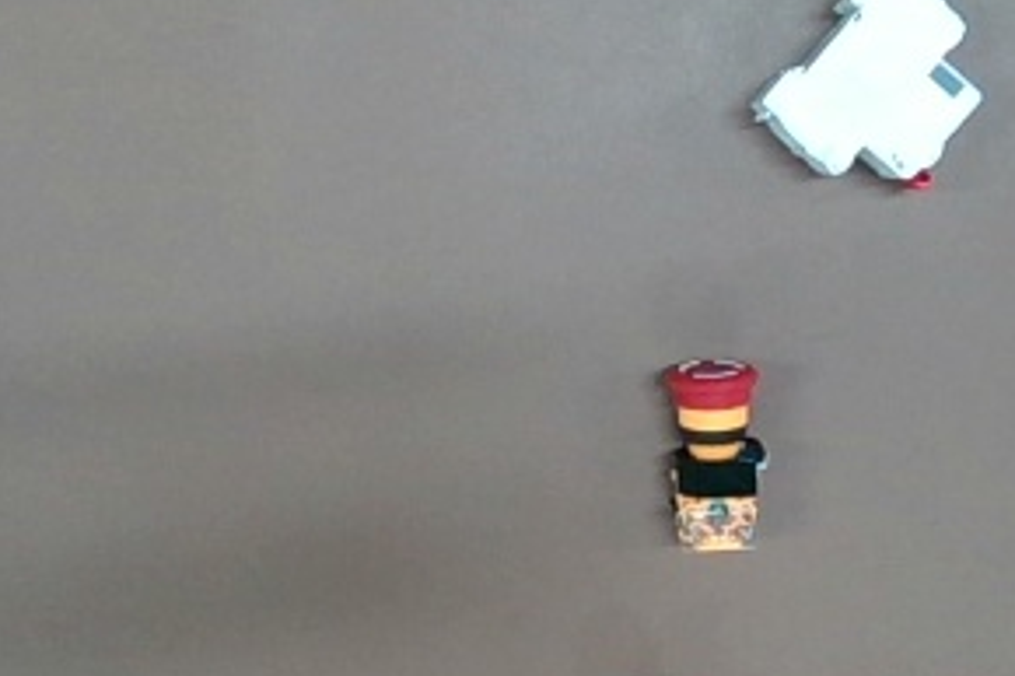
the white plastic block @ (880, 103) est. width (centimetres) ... 8
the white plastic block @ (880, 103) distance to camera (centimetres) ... 54
